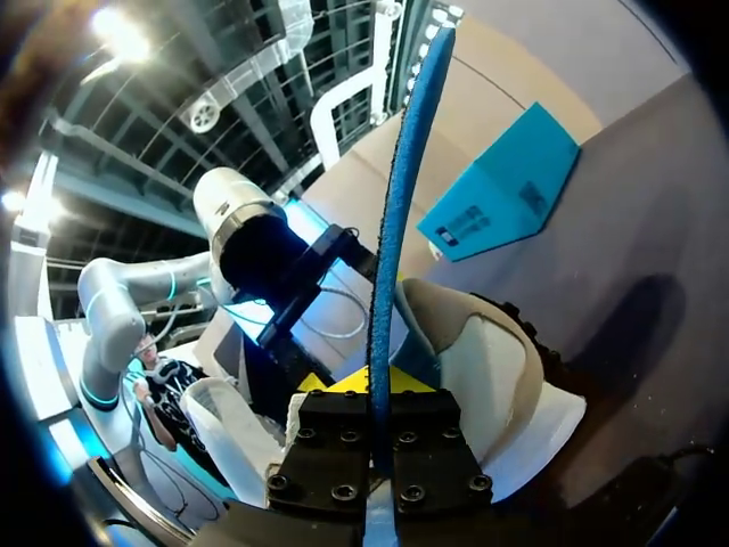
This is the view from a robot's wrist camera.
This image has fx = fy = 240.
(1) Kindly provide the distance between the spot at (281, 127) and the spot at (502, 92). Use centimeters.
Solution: 497.3
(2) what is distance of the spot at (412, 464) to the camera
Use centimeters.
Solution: 5.4
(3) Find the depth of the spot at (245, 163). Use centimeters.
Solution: 471.1
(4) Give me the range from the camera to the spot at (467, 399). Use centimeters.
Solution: 9.1
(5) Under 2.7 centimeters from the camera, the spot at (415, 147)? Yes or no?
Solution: No
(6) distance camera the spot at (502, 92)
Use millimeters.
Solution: 1369
